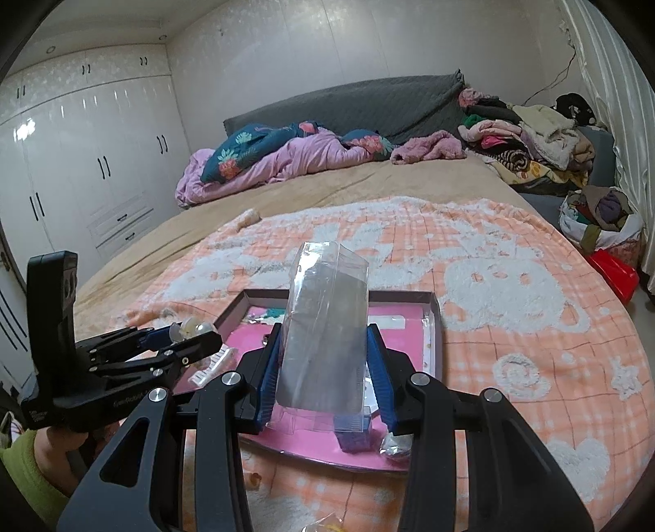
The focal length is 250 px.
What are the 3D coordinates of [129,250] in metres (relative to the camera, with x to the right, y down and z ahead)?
(-1.092, -0.101, 1.081)

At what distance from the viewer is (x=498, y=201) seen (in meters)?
0.60

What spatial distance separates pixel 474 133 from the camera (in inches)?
46.69

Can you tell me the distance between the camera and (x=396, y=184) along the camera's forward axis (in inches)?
35.64

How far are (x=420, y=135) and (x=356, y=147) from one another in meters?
0.64

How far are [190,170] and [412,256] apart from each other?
174.6cm

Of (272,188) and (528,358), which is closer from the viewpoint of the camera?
(528,358)

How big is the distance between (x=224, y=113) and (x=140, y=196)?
3.950ft

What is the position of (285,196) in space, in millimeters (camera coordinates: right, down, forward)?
(-179, -328, 1093)

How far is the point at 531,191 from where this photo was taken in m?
1.04

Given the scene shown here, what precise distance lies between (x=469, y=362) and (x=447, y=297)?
0.12m

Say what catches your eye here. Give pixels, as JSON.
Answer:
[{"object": "clear plastic bag", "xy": [326, 340]}]

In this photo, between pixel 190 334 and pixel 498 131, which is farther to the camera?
pixel 498 131

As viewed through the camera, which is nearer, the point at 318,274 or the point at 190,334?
the point at 318,274

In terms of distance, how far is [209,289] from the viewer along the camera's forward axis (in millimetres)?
500

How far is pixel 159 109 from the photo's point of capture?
1916mm

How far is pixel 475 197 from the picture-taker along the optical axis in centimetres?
64.4

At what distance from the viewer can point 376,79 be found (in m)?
1.61
